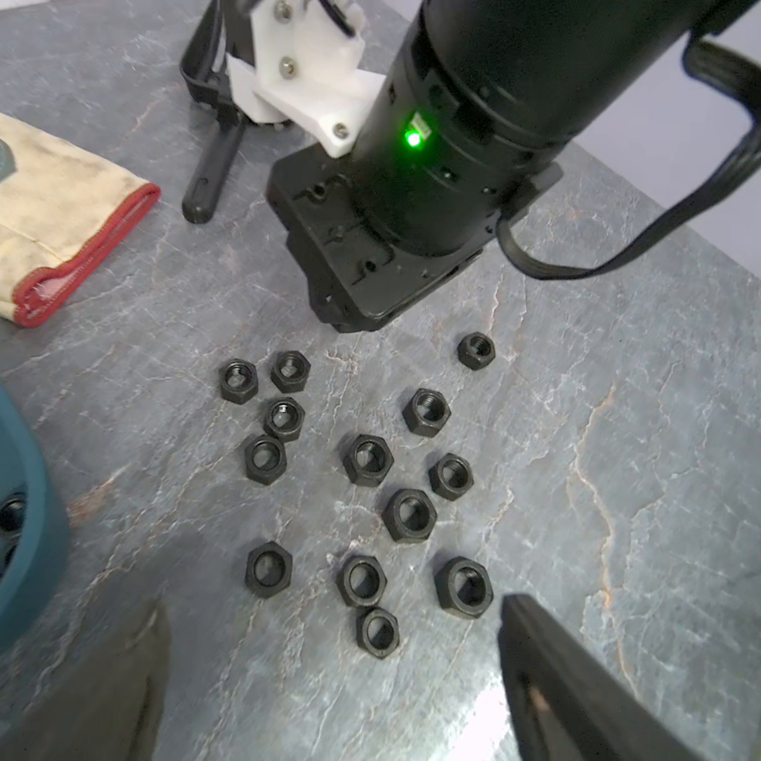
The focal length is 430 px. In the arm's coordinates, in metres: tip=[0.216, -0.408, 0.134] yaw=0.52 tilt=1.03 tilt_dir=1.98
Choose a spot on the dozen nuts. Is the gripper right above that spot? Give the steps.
Dozen nuts: pixel (369, 460)
Spot straight below the gripper: (281, 636)
Error right in the picture: about 0.045 m
Error up in the picture: about 0.080 m
Picture right, in the arm's axes = (cos(yaw), sin(yaw)) = (cos(0.52), sin(0.52)) = (0.868, 0.497)
Picture up, in the arm's axes = (-sin(yaw), cos(yaw)) = (-0.497, 0.868)
Move = error right * picture right + error up * picture up = 0.045 * (0.868, 0.497) + 0.080 * (-0.497, 0.868) = (-0.001, 0.092) m
Goal = tip + move = (0.216, -0.408) + (-0.001, 0.092) = (0.215, -0.316) m
Distance to move = sqrt((-0.001)^2 + 0.092^2) = 0.092 m
Lined up (within 0.02 m)? 0.092 >= 0.02, so no
